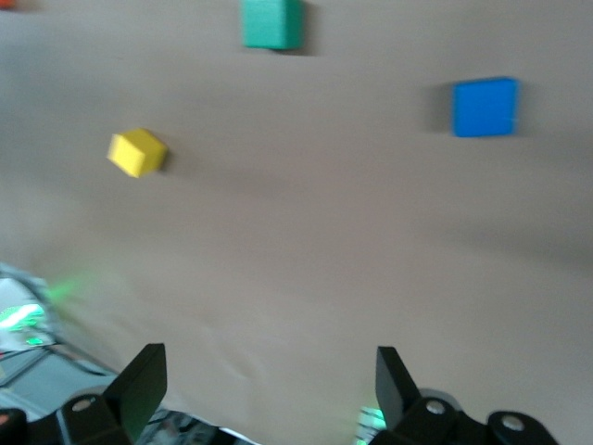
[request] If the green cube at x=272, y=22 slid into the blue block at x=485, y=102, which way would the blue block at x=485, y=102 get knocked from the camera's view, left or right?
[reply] right
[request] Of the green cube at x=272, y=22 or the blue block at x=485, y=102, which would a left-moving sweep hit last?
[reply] the green cube
